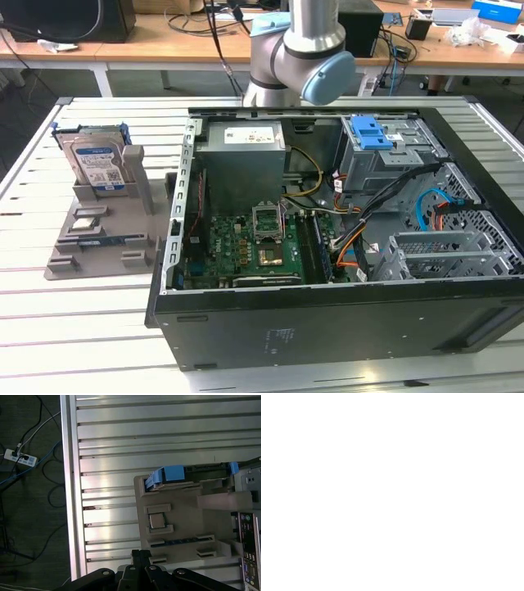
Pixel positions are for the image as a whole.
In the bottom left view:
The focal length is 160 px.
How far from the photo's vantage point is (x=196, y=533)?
37.0 cm

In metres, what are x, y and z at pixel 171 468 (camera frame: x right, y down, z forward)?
(0.056, -0.037, 0.221)

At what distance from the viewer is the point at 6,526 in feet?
3.91

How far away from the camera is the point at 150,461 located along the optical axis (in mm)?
383

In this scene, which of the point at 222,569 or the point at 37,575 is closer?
the point at 222,569

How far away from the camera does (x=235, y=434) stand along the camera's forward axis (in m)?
0.39

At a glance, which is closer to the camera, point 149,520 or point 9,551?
point 149,520

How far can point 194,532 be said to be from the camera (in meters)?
0.37

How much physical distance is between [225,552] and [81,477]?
1.187 feet

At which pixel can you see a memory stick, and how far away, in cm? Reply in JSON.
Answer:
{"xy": [183, 541], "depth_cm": 35.4}

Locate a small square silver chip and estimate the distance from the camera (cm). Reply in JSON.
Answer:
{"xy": [156, 522], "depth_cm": 35.9}

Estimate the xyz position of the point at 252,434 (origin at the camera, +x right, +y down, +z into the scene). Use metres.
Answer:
(0.302, -0.148, 0.391)

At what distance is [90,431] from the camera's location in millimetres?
383

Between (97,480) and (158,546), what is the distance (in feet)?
0.66

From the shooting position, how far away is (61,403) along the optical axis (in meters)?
0.38

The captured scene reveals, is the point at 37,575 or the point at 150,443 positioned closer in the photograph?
the point at 150,443

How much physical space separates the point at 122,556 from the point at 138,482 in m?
0.18

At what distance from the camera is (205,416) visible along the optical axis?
39.0 centimetres

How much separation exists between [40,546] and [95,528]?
1.05 m
